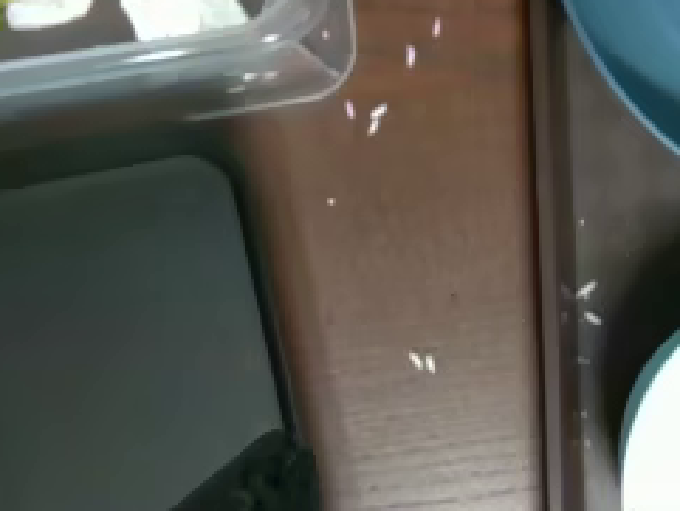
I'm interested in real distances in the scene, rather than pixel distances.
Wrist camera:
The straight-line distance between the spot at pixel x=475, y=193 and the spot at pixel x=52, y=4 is 14.4 centimetres.
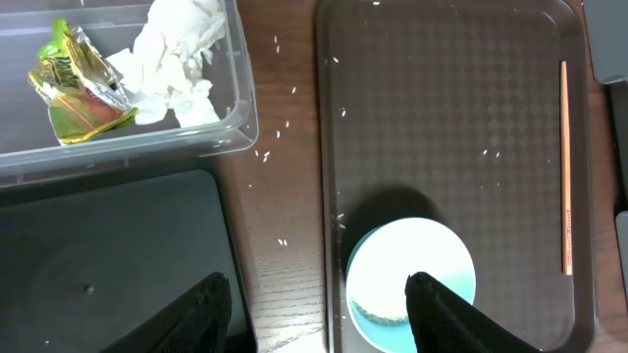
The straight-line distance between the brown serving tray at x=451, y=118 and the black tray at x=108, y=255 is 35.5 centimetres.
